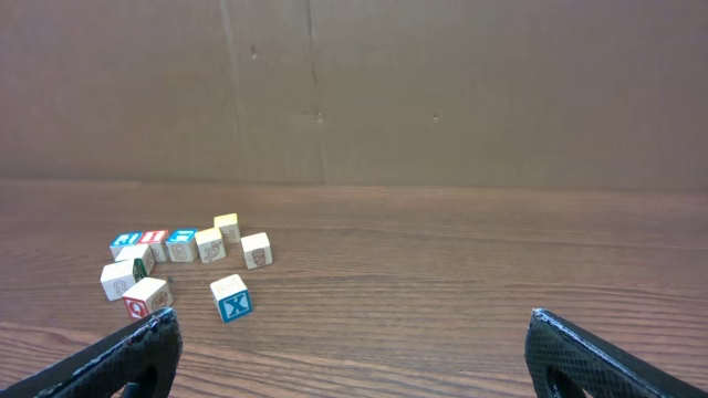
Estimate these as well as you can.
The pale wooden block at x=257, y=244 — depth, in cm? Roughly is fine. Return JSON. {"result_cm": 43}
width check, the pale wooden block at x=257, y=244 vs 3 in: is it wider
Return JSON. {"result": false}
